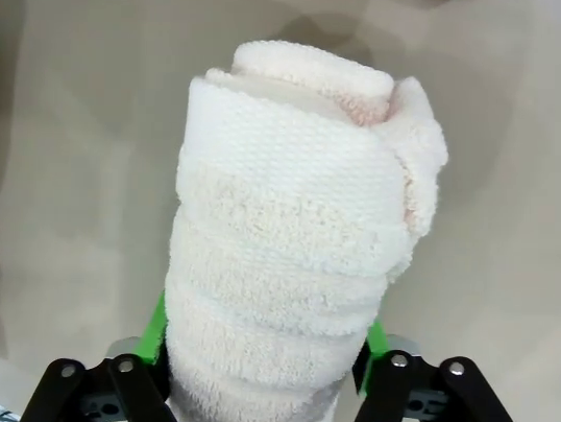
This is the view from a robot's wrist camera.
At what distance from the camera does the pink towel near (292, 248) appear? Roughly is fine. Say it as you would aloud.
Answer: Eight centimetres.
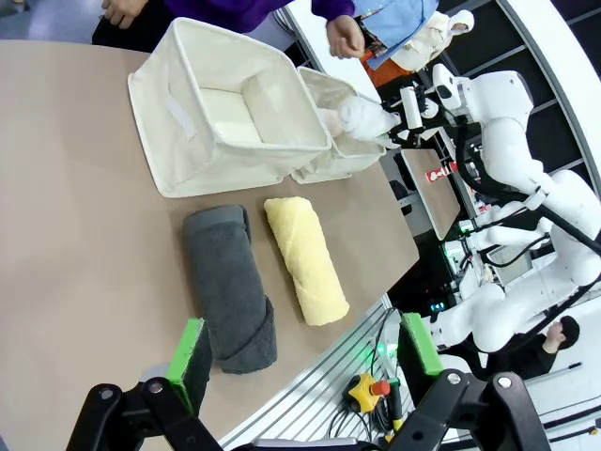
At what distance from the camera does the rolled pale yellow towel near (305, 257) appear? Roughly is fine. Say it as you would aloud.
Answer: Fifty-four centimetres.
